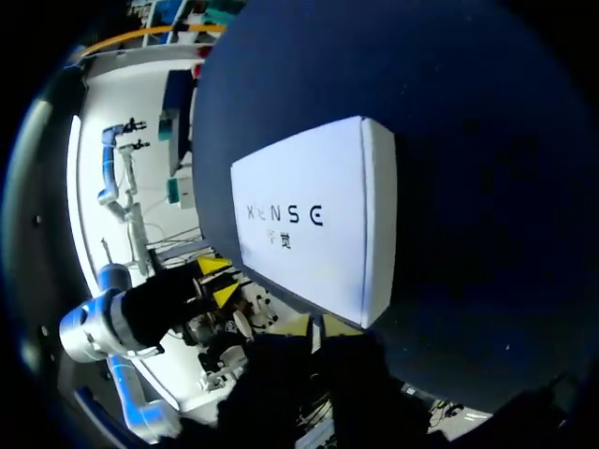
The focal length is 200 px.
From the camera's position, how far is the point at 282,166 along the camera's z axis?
0.507 ft

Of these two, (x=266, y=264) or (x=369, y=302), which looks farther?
(x=266, y=264)

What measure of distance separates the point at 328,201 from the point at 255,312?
271.6cm

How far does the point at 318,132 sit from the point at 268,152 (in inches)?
2.61

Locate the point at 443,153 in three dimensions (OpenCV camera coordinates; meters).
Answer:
(0.084, -0.056, 0.098)

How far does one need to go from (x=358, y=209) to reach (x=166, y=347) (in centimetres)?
369.3

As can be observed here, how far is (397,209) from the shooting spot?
0.134 m

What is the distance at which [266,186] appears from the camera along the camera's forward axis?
7.07 inches

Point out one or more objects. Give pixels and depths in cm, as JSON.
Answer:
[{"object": "box", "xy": [308, 225], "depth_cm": 14.9}]

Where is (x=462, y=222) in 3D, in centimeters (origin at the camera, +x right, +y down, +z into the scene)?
(9.7, -1.2, 10.0)

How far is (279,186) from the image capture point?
165 mm

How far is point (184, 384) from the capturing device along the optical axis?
227.4 centimetres

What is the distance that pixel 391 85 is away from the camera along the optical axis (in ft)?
0.338

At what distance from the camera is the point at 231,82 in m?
0.271

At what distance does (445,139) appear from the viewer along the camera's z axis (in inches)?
3.65

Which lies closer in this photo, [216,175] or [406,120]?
[406,120]

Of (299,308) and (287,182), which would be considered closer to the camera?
(287,182)

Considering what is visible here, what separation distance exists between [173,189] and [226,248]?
8.052ft
